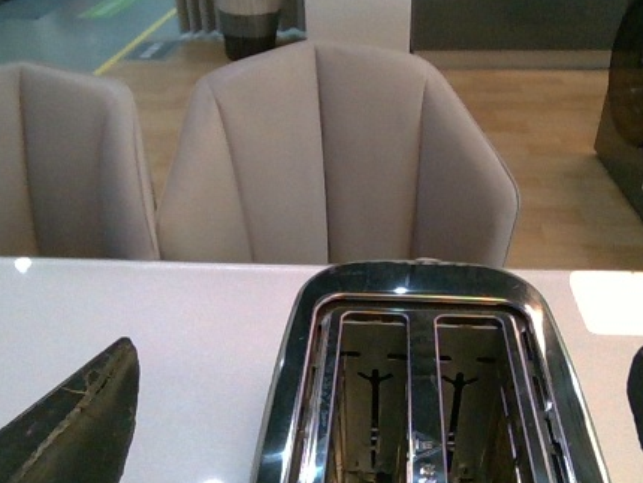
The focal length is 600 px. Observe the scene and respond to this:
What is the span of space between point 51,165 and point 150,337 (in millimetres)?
358

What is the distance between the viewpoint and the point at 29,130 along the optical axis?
0.837 metres

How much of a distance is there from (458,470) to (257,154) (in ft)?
1.819

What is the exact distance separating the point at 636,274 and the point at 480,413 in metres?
0.407

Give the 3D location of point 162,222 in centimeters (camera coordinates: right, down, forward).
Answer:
(-20.6, -2.5, 77.5)

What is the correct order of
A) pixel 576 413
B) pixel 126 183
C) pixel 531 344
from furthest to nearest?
pixel 126 183
pixel 531 344
pixel 576 413

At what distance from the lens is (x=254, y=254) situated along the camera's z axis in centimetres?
89.9

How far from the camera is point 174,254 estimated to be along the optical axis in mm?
780

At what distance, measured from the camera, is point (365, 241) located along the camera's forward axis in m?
0.933

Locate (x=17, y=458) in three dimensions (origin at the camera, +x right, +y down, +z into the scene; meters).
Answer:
(-0.036, 0.026, 0.071)

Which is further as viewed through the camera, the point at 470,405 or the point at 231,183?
the point at 231,183

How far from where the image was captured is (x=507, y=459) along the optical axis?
0.310 meters

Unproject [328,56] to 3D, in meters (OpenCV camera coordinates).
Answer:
(0.010, -0.270, 0.859)

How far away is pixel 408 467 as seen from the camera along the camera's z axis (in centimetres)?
26.2

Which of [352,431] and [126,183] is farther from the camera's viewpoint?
[126,183]

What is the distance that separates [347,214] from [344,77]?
8.13 inches

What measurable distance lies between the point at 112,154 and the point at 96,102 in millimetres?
78

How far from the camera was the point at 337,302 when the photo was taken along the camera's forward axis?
35.8 centimetres

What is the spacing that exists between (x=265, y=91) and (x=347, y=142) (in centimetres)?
14.0

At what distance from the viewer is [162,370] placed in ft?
1.920

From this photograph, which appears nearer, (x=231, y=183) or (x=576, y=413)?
(x=576, y=413)

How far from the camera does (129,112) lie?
2.623 ft

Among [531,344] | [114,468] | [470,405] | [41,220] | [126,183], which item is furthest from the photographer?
[41,220]
